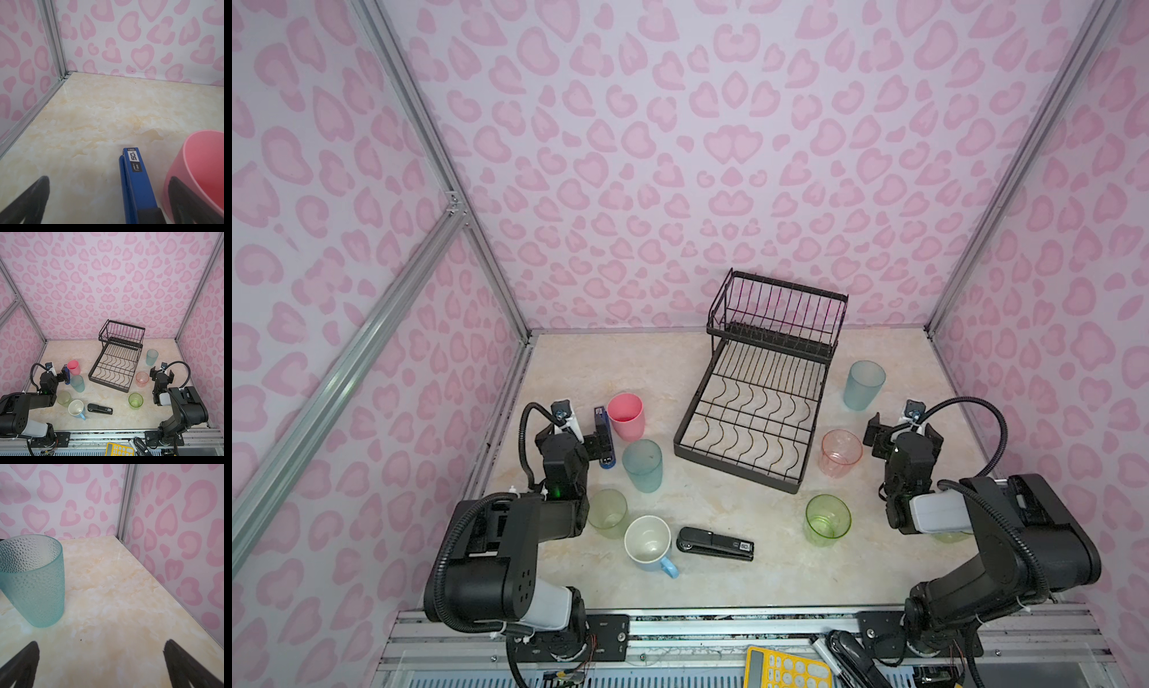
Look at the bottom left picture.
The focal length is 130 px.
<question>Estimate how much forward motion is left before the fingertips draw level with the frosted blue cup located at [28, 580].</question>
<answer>4.5 cm</answer>
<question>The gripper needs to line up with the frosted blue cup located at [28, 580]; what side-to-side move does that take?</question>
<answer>left by 6.8 cm</answer>
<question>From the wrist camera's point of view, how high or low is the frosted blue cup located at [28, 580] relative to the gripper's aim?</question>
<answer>up by 3.0 cm</answer>
